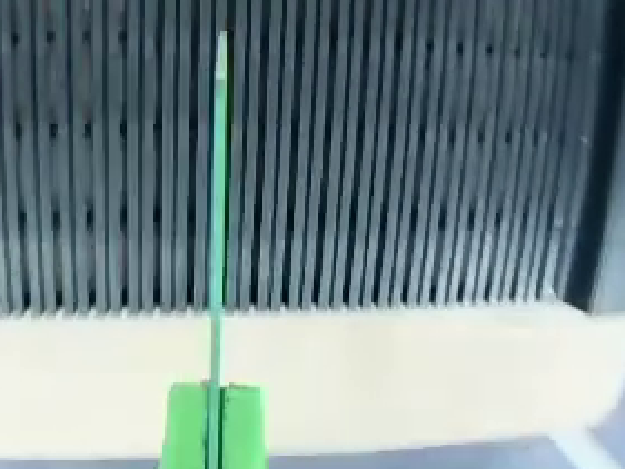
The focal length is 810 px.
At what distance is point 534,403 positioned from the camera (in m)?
0.485

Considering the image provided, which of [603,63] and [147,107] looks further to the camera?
[603,63]

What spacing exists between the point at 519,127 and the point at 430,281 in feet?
0.296

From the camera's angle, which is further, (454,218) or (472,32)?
(454,218)

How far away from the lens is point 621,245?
40.4 cm

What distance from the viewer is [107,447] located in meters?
0.423

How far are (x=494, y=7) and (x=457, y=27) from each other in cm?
2.2

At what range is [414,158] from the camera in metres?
0.385

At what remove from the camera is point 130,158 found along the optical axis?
0.351m

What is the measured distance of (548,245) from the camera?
0.421 metres

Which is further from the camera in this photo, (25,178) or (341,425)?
(341,425)

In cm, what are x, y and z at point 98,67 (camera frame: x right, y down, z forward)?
(-9.3, -7.3, 33.4)

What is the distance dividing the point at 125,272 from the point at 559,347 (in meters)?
0.267

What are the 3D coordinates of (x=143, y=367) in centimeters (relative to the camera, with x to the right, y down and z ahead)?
(-8.8, 7.1, 41.0)

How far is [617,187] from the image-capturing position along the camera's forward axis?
1.288 ft

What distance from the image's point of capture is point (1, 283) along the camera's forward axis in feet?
1.163

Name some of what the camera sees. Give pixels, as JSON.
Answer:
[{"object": "BCB", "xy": [221, 198]}]

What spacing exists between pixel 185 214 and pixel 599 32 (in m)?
0.229
